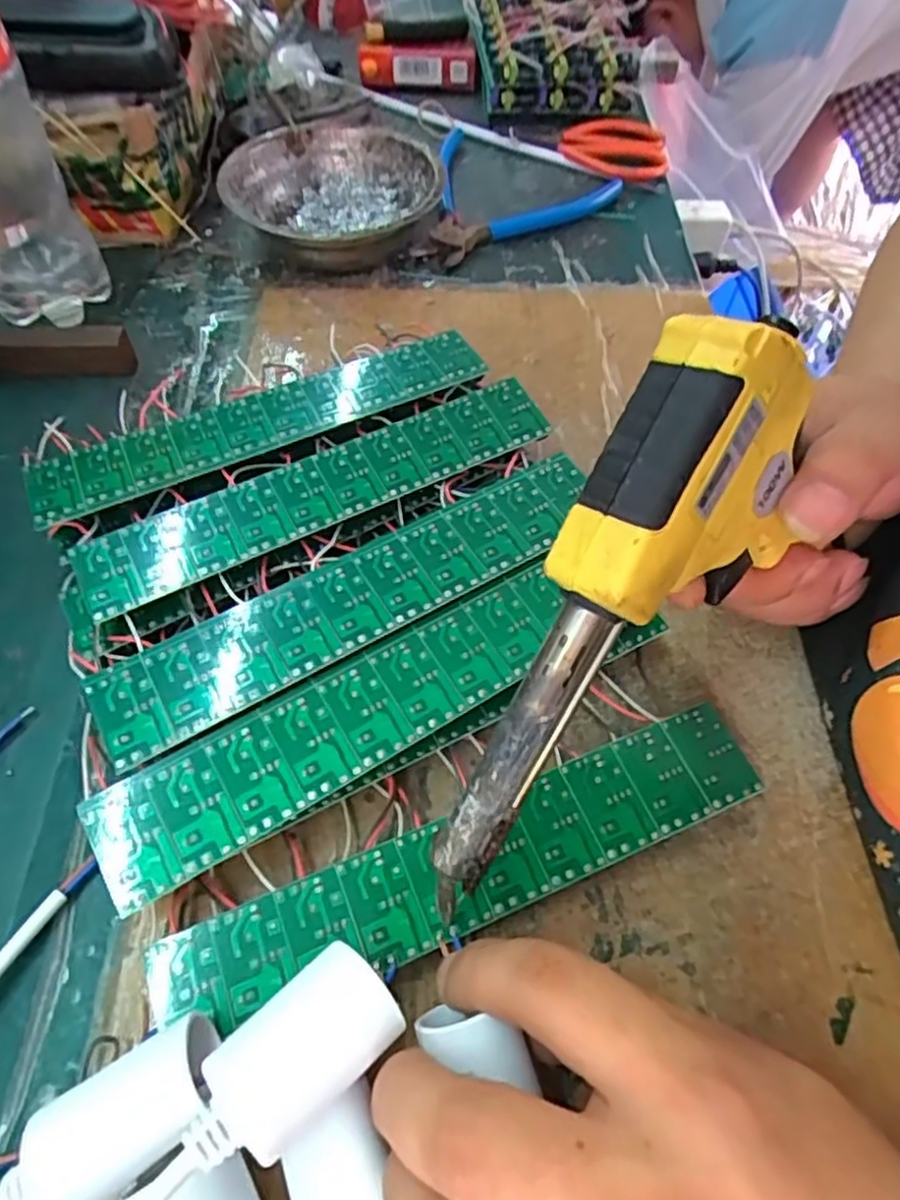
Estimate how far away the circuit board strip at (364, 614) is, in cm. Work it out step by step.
Edges: (98, 731), (580, 478)
Actual span ≈ 20.3 cm
Span in the image = √((580 - 98)² + (731 - 478)²) = 544 px
Focal length ≈ 700 px
Depth = focal length × actual span / span in the image = 700 × 20.3 / 544 = 26.1 cm
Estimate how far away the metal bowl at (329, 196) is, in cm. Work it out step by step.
Edges: (217, 186), (439, 204)
Actual span ≈ 13.4 cm
Span in the image = √((439 - 217)² + (204 - 186)²) = 223 px
Depth = focal length × actual span / span in the image = 700 × 13.4 / 223 = 42.1 cm
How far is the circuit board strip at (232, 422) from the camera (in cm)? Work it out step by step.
Edges: (29, 501), (475, 351)
Actual span ≈ 21.6 cm
Span in the image = √((475 - 29)² + (501 - 351)²) = 471 px
Depth = focal length × actual span / span in the image = 700 × 21.6 / 471 = 32.1 cm
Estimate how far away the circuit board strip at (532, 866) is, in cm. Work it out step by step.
Edges: (148, 1010), (742, 750)
Actual span ≈ 21.5 cm
Span in the image = √((742 - 148)² + (1010 - 750)²) = 648 px
Depth = focal length × actual span / span in the image = 700 × 21.5 / 648 = 23.2 cm
